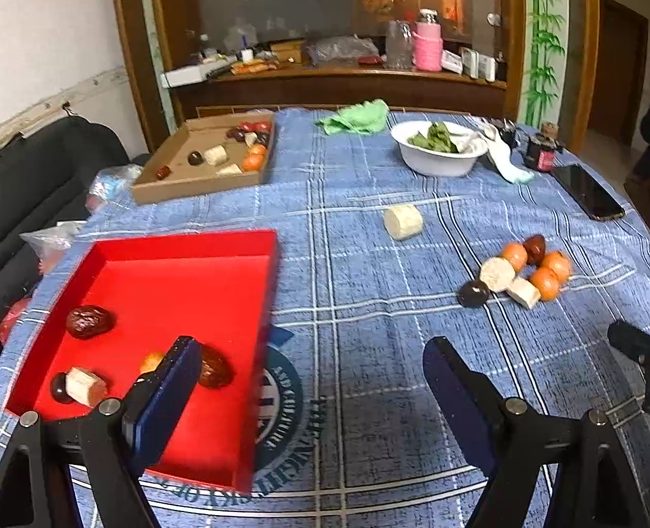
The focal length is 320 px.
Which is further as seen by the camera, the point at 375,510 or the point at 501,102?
the point at 501,102

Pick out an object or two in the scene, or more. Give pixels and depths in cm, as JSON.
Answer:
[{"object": "red tray", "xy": [190, 246], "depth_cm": 32.1}, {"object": "blue checked tablecloth", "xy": [366, 266], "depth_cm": 31.3}, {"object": "round dark-blue emblem", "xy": [280, 408], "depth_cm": 20.9}]

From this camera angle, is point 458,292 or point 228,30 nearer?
point 458,292

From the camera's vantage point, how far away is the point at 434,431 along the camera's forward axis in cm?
18.7

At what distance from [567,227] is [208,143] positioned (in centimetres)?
64.8

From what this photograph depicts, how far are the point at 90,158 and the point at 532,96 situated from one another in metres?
1.648

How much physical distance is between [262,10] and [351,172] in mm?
966

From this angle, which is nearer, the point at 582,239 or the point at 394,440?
the point at 394,440

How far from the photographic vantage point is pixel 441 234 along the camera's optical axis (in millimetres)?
344

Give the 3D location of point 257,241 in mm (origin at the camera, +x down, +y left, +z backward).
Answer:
(-23, 69, -316)

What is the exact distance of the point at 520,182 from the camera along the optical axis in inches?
16.33

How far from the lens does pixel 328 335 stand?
0.257m

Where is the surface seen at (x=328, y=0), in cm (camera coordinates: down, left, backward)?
(-90.4, -2.2, -81.4)

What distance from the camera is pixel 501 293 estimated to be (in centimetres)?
27.3

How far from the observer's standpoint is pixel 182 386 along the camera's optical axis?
0.088 m

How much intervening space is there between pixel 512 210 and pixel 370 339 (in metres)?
0.252

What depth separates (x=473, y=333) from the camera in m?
0.245

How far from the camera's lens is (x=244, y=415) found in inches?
6.90
